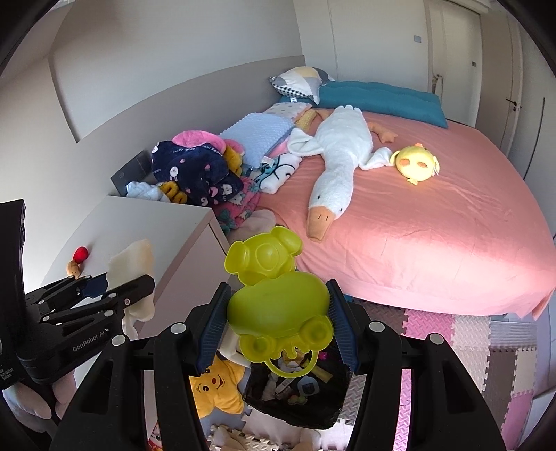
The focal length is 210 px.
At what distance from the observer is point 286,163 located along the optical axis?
846mm

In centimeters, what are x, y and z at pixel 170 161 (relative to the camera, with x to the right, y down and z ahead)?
(-35.0, -23.5, 60.5)

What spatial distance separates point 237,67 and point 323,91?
752 mm

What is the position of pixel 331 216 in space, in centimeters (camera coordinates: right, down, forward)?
(16.7, -5.2, 65.0)

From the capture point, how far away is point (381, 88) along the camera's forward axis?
50.72 inches

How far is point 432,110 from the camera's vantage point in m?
1.122

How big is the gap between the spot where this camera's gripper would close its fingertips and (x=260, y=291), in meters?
0.031

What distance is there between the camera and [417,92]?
47.53 inches

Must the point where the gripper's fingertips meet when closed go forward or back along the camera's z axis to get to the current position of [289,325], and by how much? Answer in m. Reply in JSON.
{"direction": "back", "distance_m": 0.038}

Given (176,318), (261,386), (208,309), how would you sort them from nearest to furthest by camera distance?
(208,309)
(176,318)
(261,386)

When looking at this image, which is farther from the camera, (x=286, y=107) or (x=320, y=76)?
(x=320, y=76)

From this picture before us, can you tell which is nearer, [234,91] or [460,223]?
[460,223]

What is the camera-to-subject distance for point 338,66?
6.262ft

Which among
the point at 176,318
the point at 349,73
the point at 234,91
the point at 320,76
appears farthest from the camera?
the point at 349,73

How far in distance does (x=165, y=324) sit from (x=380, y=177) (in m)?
0.881

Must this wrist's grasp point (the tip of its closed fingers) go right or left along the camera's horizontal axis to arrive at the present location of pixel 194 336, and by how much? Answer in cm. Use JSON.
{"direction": "left", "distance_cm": 3.3}

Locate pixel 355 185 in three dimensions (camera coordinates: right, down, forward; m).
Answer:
(0.298, -0.182, 0.768)

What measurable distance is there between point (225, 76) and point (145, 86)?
54.0 centimetres

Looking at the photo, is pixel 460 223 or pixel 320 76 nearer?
pixel 460 223

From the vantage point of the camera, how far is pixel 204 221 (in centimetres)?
35.9

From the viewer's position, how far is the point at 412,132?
1066mm

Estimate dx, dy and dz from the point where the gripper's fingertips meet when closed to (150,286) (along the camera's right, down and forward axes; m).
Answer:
(-0.112, 0.010, 0.030)

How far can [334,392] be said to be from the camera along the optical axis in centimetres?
63.9

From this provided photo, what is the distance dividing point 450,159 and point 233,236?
46.47 inches

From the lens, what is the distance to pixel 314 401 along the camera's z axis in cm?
63.0

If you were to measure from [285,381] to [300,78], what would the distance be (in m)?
1.937

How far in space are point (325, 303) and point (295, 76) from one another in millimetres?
1805
